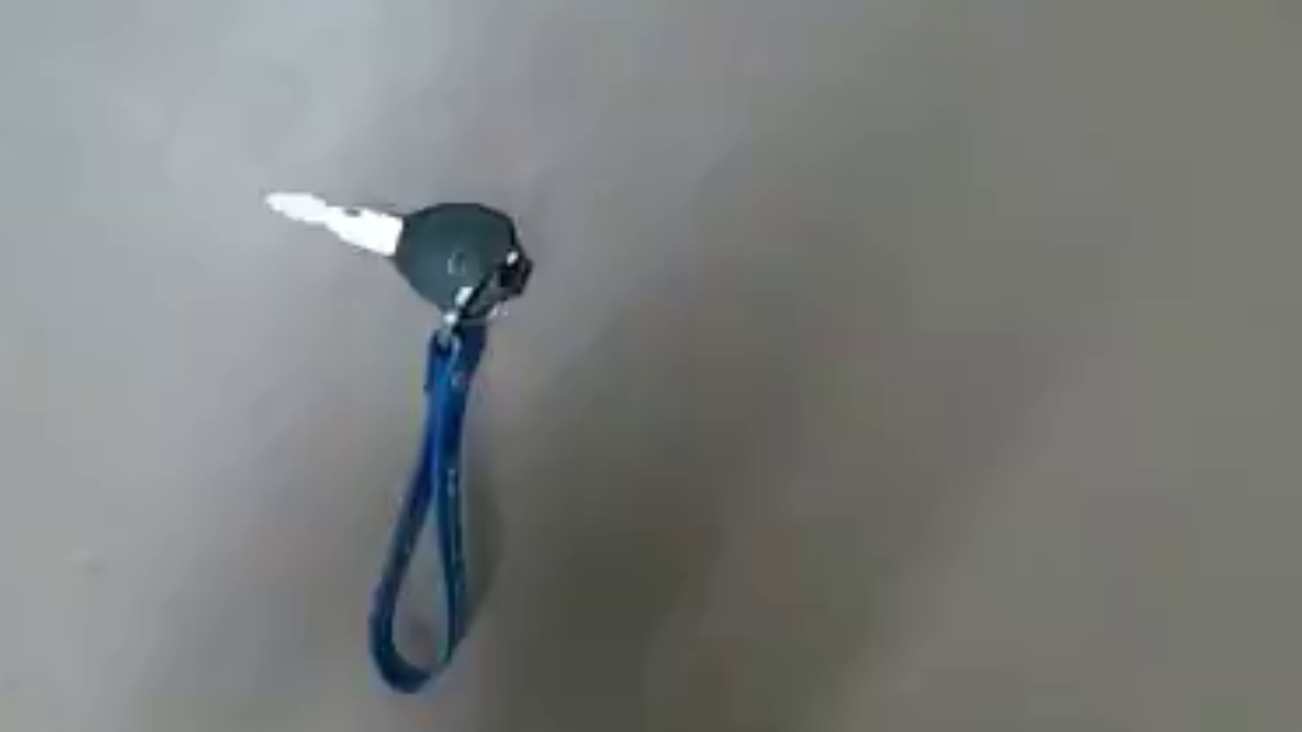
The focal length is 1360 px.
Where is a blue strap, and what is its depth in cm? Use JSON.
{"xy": [453, 351], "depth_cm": 34.4}
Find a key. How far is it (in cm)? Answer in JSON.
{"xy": [453, 253], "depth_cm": 33.9}
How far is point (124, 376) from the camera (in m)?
0.347
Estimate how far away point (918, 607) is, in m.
0.363
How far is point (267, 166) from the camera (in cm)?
33.7
